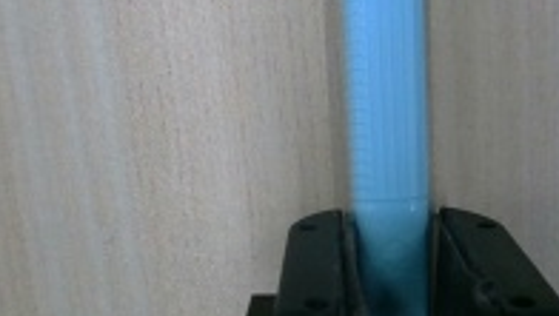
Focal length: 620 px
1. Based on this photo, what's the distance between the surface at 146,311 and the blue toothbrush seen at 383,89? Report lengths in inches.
2.4 in
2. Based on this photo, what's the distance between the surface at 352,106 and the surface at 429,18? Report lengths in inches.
0.9 in
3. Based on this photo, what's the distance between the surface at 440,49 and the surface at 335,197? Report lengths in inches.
1.2 in
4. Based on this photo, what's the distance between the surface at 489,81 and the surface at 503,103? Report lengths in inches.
0.2 in
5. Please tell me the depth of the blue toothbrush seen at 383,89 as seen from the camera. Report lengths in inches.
3.5 in
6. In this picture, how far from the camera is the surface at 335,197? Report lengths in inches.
4.1 in
